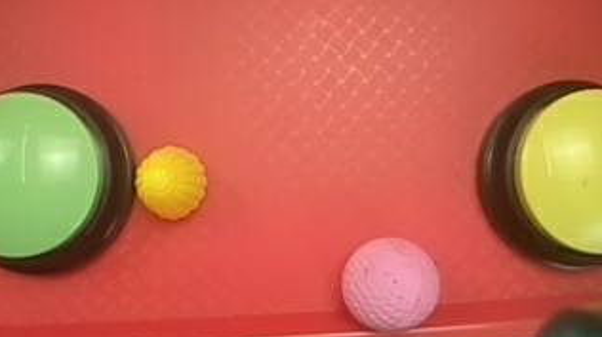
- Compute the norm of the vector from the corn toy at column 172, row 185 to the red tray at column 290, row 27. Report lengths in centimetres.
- Approx. 9.9 centimetres.
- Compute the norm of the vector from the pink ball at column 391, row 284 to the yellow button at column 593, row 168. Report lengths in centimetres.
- Approx. 10.0 centimetres.
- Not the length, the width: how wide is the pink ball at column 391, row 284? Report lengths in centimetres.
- Approx. 4.2 centimetres.
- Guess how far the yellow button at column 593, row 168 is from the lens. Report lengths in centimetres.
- Approx. 26.5 centimetres.
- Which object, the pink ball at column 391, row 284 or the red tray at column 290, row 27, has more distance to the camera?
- The red tray.
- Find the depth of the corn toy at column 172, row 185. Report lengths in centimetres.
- Approx. 26.6 centimetres.
